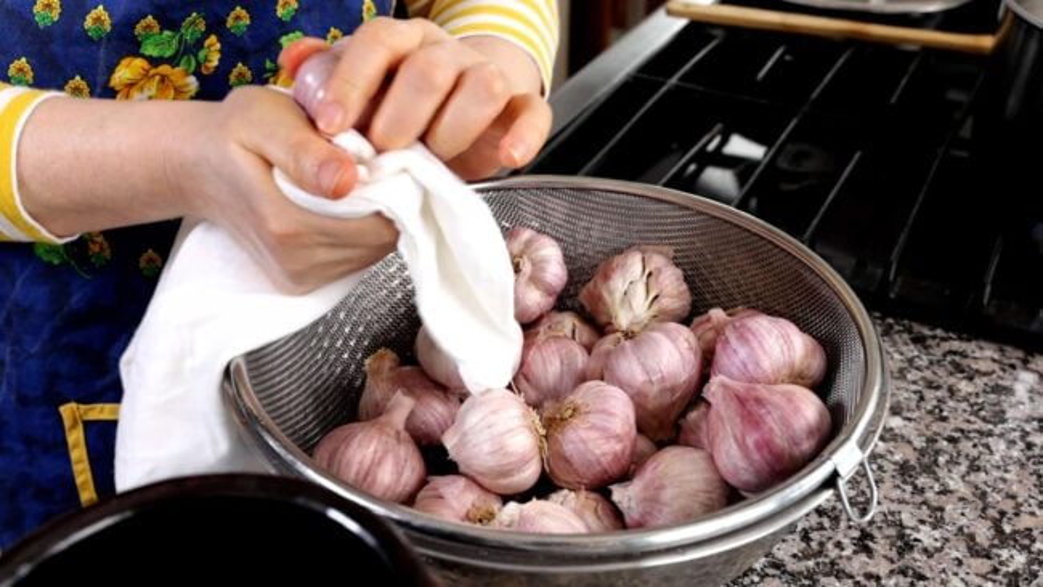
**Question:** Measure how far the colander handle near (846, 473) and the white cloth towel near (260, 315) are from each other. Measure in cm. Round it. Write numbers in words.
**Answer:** twenty-six centimetres

